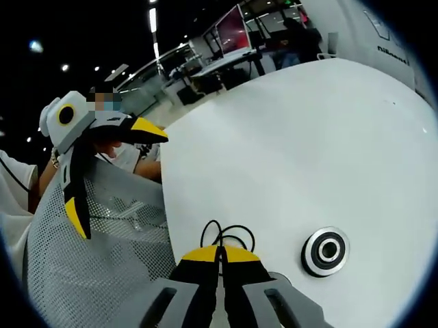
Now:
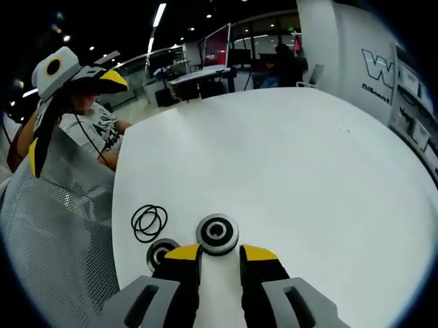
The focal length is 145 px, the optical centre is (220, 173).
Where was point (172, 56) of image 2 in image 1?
[182, 55]
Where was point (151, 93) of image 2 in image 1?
[173, 94]
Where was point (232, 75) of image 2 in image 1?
[258, 57]
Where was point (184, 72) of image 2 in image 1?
[199, 66]
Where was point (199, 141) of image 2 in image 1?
[258, 131]
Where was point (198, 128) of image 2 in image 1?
[249, 116]
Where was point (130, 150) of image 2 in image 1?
[173, 156]
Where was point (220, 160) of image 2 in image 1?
[294, 153]
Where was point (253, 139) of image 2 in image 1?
[317, 121]
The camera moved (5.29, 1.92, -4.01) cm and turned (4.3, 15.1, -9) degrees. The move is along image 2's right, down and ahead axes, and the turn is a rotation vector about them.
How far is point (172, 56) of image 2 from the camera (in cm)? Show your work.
Same point in image 1: (182, 55)
Lens distortion: too large to triangulate
Estimated depth ≈ 233.6 cm
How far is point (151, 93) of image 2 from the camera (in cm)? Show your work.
Same point in image 1: (173, 94)
Lens distortion: too large to triangulate
Estimated depth ≈ 275.6 cm
